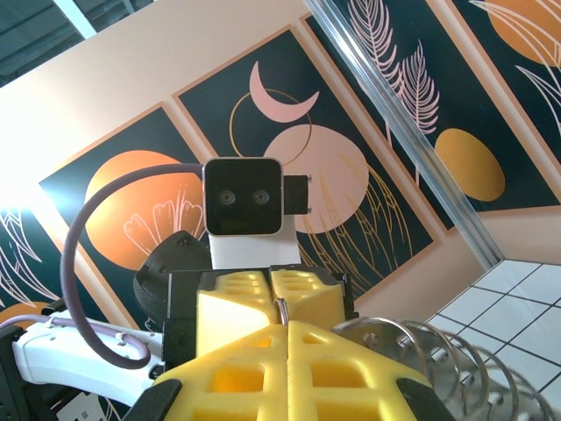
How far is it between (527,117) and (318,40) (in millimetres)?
479

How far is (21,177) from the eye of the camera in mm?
721

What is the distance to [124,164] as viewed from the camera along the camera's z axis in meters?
0.75

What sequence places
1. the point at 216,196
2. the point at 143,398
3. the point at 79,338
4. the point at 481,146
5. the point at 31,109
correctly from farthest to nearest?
the point at 31,109 → the point at 481,146 → the point at 79,338 → the point at 216,196 → the point at 143,398

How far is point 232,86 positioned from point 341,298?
744mm

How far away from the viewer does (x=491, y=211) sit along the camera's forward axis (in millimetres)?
751

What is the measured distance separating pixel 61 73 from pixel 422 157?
825 mm

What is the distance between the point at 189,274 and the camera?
0.579ft

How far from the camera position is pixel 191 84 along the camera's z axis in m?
0.77

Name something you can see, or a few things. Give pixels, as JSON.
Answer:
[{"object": "small rings", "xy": [438, 360]}]

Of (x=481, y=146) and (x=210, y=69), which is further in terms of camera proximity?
(x=210, y=69)

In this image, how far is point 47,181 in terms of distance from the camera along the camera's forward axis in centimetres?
72.7

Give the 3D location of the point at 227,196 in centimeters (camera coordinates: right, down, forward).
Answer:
(-2.8, -0.9, 18.7)

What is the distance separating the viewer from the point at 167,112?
2.510ft

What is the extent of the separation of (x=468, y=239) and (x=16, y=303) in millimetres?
1012

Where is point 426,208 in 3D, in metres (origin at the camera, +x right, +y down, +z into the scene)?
(0.349, -0.014, 0.825)

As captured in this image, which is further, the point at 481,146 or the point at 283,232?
the point at 481,146

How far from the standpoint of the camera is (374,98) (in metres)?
0.81
